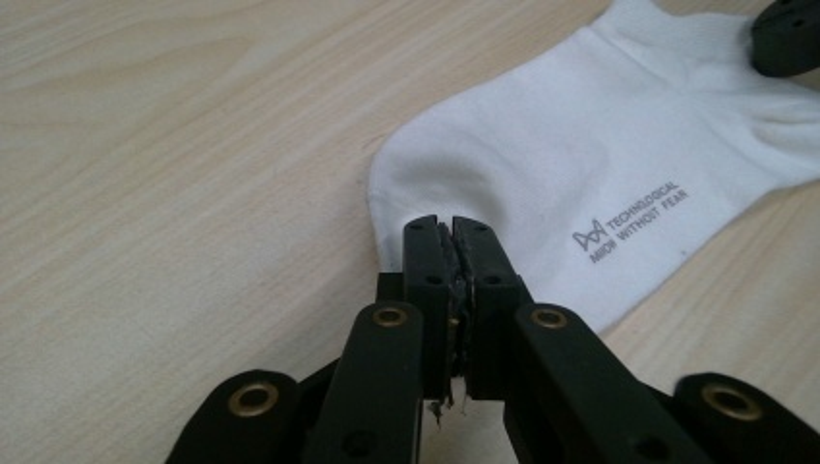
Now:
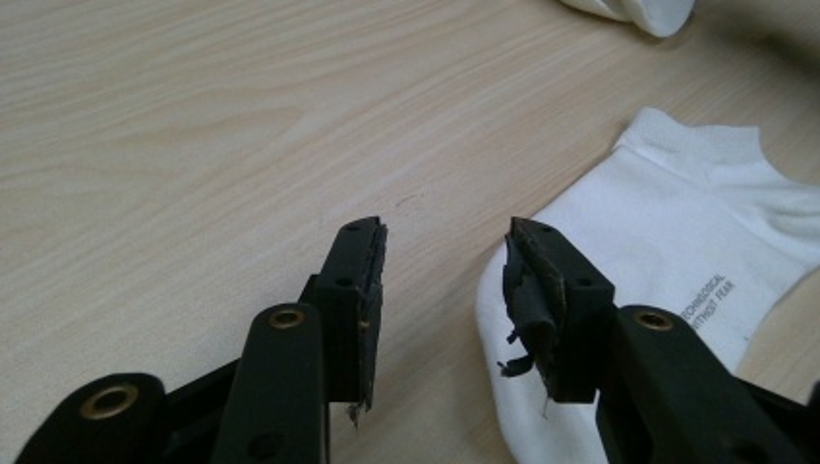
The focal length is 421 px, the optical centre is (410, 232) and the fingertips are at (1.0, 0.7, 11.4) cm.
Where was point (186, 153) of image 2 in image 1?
[114, 99]
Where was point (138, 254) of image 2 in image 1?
[61, 220]
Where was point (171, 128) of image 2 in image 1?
[94, 70]
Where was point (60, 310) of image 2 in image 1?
out of view
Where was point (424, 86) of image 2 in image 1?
[396, 3]
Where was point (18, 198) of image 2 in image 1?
out of view
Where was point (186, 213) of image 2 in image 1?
[116, 170]
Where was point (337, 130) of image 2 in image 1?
[292, 62]
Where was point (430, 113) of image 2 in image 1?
[403, 35]
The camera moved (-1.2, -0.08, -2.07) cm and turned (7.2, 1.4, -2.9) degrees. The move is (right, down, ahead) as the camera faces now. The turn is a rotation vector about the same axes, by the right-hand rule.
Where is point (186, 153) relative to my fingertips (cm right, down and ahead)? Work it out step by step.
In image 1: (114, 99)
Lens distortion: small
With the camera's turn undone = (114, 99) rotated by (-7.2, -1.4, 2.9) degrees = (114, 139)
Disparity in x = 114 - 186 = -72 px
Pixels from centre = 114 - 410 = -296 px
Depth = (focal length × move right - pixels from centre × move ahead) / disparity = (421 × (-1.2) - (-296) × (-2.07)) / (-72) = (-505.2 - 612.72) / (-72) = -1117.92 / (-72) = 15.5 cm
Right of the camera = (x - centre x) × depth / focal length = (186 - 410) × 15.5 / 421 = -8.2 cm
Down from the camera = (y - centre y) × depth / focal length = (153 - 232) × 15.5 / 421 = -2.9 cm
Offset = (right, down, depth) - fingertips = (-8.2, -2.9, 15.5) - (1.0, 0.7, 11.4) = (-9.2, -3.6, 4.1) cm
Is that point where the fingertips would close? no
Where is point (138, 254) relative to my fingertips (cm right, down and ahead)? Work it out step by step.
In image 1: (61, 220)
Lens distortion: small
With the camera's turn undone = (61, 220) rotated by (-7.2, -1.4, 2.9) degrees = (42, 255)
Disparity in x = 42 - 138 = -96 px
Pixels from centre = 42 - 410 = -368 px
Depth = (focal length × move right - pixels from centre × move ahead) / disparity = (421 × (-1.2) - (-368) × (-2.07)) / (-96) = (-505.2 - 761.76) / (-96) = -1266.96 / (-96) = 13.2 cm
Right of the camera = (x - centre x) × depth / focal length = (138 - 410) × 13.2 / 421 = -8.5 cm
Down from the camera = (y - centre y) × depth / focal length = (254 - 232) × 13.2 / 421 = 0.7 cm
Offset = (right, down, depth) - fingertips = (-8.5, 0.7, 13.2) - (1.0, 0.7, 11.4) = (-9.5, 0.0, 1.8) cm
Is that point where the fingertips would close? no
